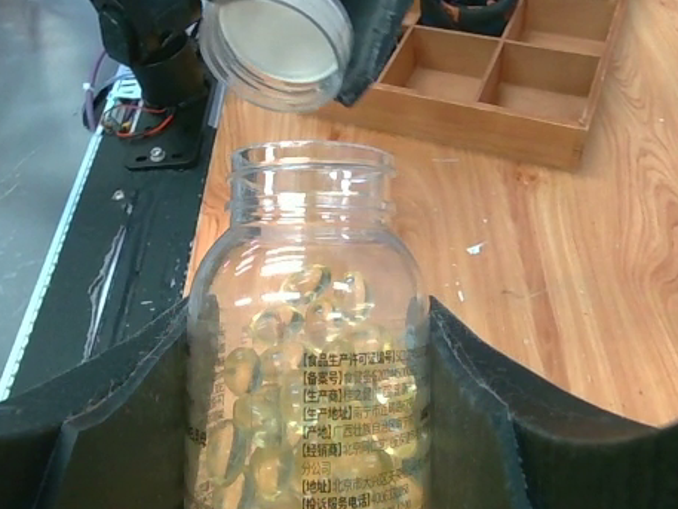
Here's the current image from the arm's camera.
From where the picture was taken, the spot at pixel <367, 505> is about 10.2 cm away.
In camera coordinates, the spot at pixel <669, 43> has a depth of 53.2 cm.
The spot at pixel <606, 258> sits 41.6 cm from the camera.
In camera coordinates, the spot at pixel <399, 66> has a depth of 51.7 cm.
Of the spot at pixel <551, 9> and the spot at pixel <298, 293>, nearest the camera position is the spot at pixel <298, 293>.
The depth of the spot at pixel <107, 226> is 49.6 cm.
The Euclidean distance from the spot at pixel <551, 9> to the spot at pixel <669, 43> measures 11.7 cm.
